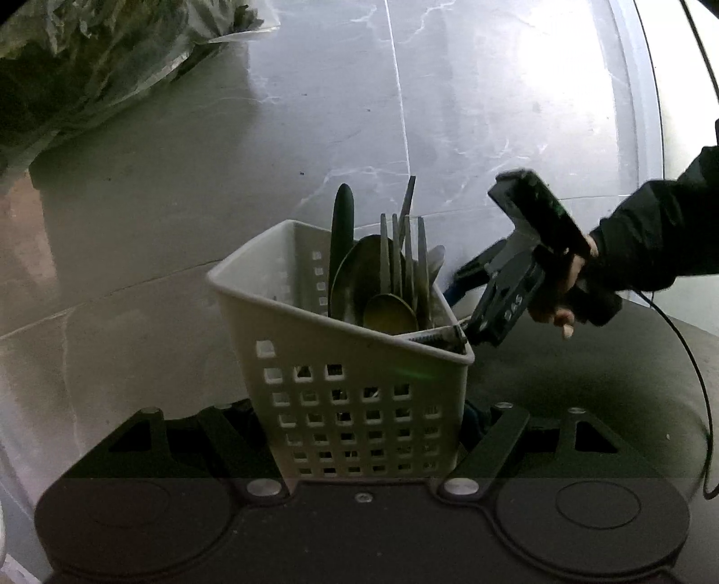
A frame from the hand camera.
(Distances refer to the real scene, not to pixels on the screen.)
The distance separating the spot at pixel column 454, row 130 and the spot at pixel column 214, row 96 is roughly 258 millimetres.
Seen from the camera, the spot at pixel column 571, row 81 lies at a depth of 384 millimetres.
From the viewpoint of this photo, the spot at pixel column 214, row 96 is 230 millimetres away.
